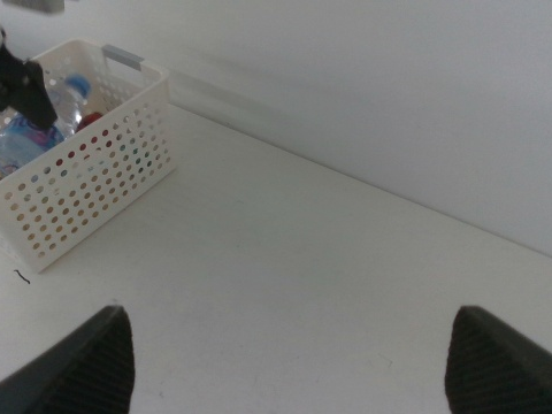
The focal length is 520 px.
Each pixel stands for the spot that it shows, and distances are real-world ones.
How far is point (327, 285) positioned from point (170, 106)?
423mm

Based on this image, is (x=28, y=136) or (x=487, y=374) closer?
(x=487, y=374)

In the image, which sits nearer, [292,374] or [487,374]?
[487,374]

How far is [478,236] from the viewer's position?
24.40 inches

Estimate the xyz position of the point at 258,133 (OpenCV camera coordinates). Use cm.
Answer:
(-2.7, -10.9, 77.4)

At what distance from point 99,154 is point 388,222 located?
34.8 centimetres

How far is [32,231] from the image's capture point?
0.550 metres

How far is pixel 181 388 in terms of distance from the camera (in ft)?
1.606

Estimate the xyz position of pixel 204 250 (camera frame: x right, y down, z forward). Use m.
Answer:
(-0.083, 0.050, 0.602)

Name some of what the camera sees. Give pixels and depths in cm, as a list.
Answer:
- dustbin (91,173): 58.0 cm

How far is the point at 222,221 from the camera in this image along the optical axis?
2.076 ft

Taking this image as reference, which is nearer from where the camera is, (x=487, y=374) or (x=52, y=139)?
(x=487, y=374)

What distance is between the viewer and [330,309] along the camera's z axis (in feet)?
1.817

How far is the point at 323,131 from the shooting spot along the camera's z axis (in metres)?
0.689

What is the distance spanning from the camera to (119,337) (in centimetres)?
10.7

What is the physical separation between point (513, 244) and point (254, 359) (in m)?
0.329

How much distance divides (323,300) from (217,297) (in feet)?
0.373

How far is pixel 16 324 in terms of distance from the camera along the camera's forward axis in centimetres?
54.3
